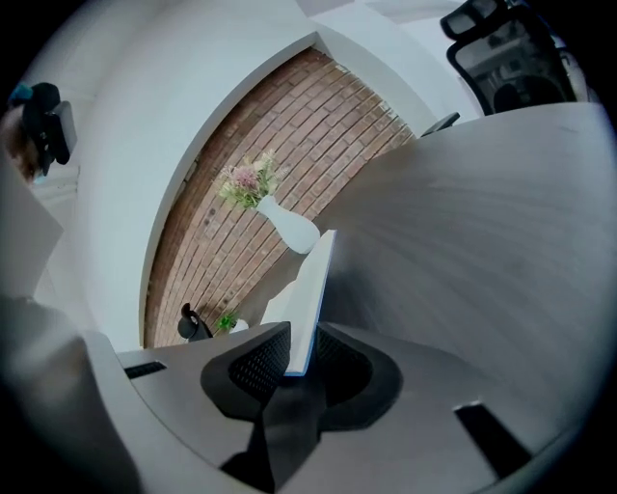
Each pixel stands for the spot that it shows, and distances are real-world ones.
Going straight from the point at x=237, y=189 to the point at x=361, y=332 covers 15.1 in.
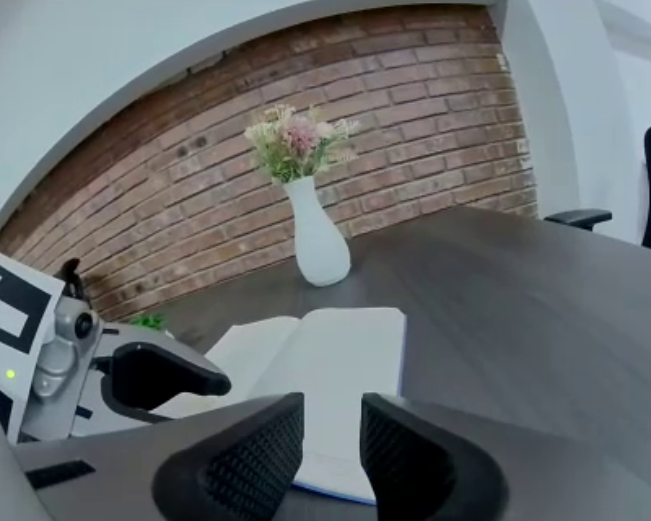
Going straight from the point at x=433, y=77 to the point at x=251, y=284 covers 33.9 in.
